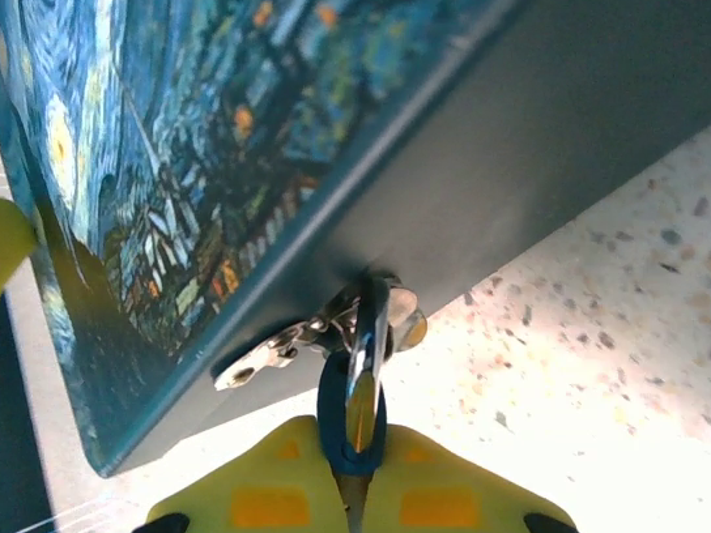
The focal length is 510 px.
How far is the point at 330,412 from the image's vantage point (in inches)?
3.16

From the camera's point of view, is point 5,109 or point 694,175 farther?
point 5,109

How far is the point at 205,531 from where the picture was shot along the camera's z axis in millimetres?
60

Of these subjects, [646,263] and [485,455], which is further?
[485,455]

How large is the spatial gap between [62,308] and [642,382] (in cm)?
14.0

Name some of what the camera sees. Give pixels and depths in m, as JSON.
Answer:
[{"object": "night-sky box", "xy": [190, 119], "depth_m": 0.065}, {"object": "padlock", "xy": [332, 413], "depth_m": 0.080}]

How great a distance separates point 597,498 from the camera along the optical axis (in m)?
0.11

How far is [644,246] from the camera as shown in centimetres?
9.8

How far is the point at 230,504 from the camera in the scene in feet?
0.22

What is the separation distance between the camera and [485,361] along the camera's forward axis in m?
0.13

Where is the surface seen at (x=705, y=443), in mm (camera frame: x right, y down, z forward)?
(66, 33, 96)

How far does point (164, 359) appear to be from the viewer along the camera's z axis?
87 millimetres

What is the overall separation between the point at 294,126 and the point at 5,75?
0.422ft

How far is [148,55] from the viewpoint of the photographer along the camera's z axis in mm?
70

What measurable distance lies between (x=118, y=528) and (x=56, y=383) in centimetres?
17.4

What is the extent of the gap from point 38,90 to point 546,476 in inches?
5.87

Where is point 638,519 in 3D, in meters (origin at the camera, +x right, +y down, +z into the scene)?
(0.059, 0.053, 0.107)

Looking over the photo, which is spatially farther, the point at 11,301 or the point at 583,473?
the point at 11,301
